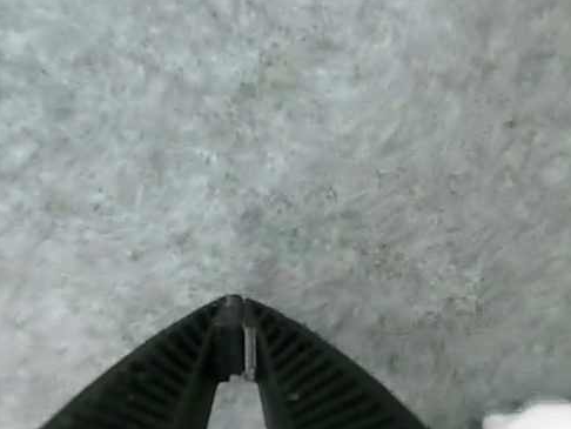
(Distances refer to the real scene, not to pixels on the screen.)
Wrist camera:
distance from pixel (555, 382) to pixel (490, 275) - 3.4 cm
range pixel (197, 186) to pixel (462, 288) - 7.0 cm
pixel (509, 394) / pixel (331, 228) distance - 6.4 cm
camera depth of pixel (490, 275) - 13.7 cm
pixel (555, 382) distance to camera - 14.3 cm
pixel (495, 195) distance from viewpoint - 13.4 cm
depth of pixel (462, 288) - 13.7 cm
